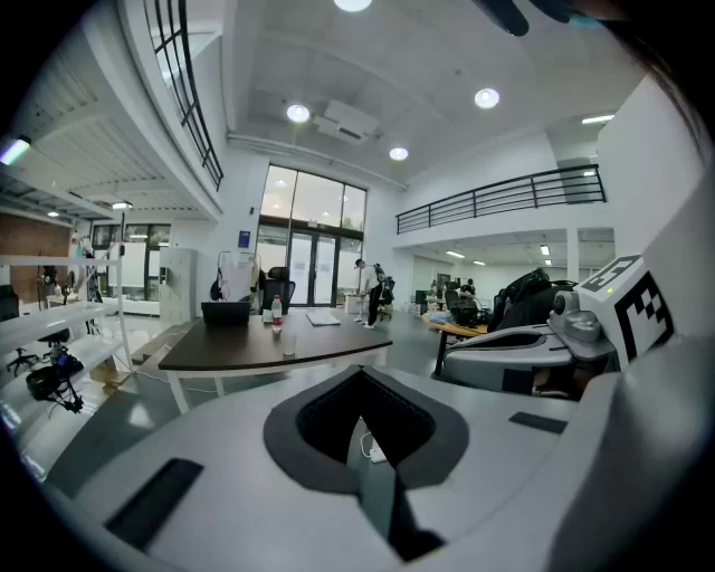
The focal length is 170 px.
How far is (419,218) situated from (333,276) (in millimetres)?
3454

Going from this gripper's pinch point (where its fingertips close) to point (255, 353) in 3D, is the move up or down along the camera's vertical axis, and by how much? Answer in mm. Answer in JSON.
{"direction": "down", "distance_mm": 263}

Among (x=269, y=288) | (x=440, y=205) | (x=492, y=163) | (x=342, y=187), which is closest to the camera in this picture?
(x=269, y=288)

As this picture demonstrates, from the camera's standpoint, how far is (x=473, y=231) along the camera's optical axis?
12.351 feet

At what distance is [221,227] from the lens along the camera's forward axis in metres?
3.494

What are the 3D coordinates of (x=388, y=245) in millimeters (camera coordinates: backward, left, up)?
(-6008, -995, 1399)

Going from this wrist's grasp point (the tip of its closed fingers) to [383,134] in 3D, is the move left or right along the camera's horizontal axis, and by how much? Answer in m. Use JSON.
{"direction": "right", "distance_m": 0.662}

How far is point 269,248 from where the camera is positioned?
442.2 cm

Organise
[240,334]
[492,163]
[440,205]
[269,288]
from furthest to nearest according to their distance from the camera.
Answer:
[440,205]
[492,163]
[269,288]
[240,334]

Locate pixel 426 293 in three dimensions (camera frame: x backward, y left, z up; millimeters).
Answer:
(-6184, -2483, -364)

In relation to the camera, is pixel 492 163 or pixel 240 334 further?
pixel 492 163

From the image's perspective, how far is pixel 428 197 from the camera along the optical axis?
4979 mm

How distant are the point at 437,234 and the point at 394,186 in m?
2.667

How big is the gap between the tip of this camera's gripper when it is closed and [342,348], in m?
0.791

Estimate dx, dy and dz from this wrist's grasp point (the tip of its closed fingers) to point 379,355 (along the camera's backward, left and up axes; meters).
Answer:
(-0.856, -0.103, -0.380)

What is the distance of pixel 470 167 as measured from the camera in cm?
366.8

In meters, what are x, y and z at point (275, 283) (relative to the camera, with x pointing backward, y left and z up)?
(-2.092, 1.124, 0.007)

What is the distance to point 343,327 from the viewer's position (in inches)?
46.46

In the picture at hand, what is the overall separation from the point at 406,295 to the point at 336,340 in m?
5.851

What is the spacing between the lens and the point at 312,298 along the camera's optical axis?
5143 millimetres

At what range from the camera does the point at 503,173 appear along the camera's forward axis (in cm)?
295.4

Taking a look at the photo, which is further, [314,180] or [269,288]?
[314,180]

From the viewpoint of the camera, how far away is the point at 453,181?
419.7cm

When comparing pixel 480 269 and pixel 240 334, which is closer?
pixel 240 334

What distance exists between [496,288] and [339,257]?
5.219 m

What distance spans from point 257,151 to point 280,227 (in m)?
2.451

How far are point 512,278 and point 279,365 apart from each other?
19.947ft
